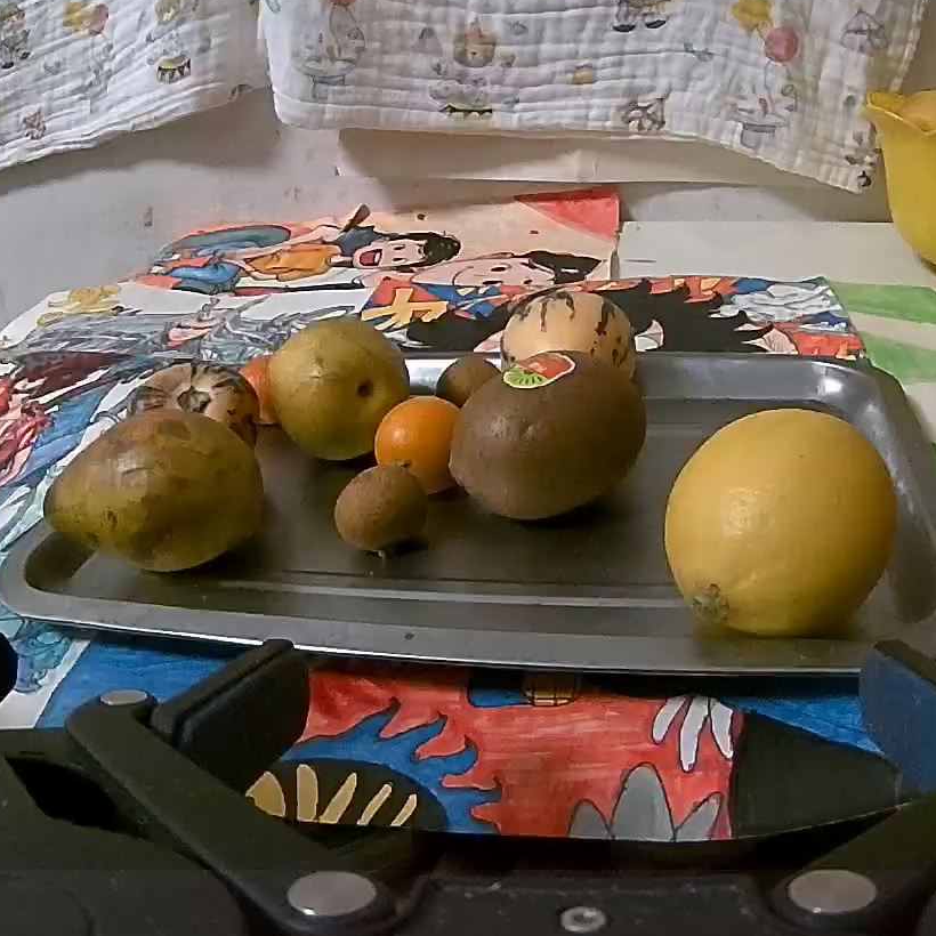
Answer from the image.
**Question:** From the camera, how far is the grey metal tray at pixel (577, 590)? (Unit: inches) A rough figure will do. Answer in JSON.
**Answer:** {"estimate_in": 10}

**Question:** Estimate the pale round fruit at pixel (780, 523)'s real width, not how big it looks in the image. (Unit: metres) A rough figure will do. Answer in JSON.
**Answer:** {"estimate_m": 0.05}

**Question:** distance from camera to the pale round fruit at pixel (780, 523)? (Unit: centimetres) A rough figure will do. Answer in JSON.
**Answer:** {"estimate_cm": 19}

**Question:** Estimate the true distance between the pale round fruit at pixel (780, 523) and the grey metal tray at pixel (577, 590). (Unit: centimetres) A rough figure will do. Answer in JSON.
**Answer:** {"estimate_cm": 8}

